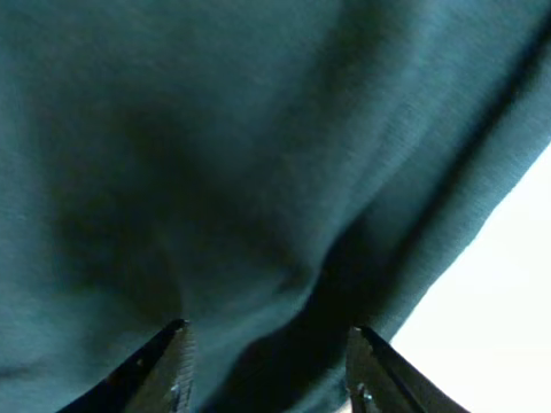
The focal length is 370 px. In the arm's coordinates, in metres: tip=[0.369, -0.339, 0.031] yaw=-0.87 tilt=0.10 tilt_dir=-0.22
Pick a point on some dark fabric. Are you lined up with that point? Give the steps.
Dark fabric: at (230, 164)
Going straight down, the gripper lands at: (265, 297)
Error right in the image ≈ -0.010 m
Error up in the image ≈ 0.040 m
Image right, in the arm's axes = (cos(yaw), sin(yaw)) = (cos(-0.87), sin(-0.87)) = (0.645, -0.764)
Image up, in the arm's axes = (-sin(yaw), cos(yaw)) = (0.764, 0.645)
Move = error right * image right + error up * image up = -0.010 * (0.645, -0.764) + 0.040 * (0.764, 0.645) = (0.024, 0.033) m
Goal = tip + move = (0.369, -0.339) + (0.024, 0.033) = (0.393, -0.306) m
Length of the move = sqrt(0.024^2 + 0.033^2) = 0.041 m
Lined up (within 0.02 m)? 0.041 >= 0.02, so no
